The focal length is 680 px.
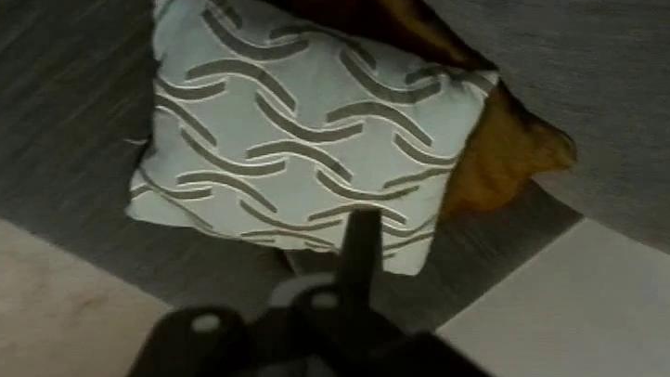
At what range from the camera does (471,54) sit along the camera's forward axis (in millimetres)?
764

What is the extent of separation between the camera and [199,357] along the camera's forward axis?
0.105 meters

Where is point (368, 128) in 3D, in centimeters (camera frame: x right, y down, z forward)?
(3.9, -6.9, 77.6)

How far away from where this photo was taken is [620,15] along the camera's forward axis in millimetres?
570

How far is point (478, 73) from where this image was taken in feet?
2.506

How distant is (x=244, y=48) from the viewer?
2.524 feet

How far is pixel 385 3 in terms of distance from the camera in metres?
0.785

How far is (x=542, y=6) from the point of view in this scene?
2.031 ft

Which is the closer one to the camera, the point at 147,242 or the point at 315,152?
the point at 315,152

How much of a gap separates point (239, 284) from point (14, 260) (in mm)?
796

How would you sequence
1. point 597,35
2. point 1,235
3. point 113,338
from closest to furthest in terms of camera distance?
point 597,35 < point 1,235 < point 113,338

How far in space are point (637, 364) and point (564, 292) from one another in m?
0.183

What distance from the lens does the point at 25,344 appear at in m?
1.902

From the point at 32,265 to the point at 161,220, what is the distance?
0.933 meters

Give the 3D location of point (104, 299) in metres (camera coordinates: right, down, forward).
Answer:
(-0.603, 0.292, 1.920)

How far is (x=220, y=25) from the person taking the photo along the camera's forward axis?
77.6 centimetres

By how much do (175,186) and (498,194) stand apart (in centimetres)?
40.8

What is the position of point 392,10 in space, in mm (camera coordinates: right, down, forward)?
(67, -207, 781)

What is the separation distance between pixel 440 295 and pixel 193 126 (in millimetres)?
484

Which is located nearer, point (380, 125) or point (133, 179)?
point (380, 125)

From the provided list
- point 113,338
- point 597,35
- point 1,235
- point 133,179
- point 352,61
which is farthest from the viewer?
point 113,338

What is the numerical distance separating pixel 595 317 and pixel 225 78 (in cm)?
85.7

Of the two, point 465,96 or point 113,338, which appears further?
point 113,338
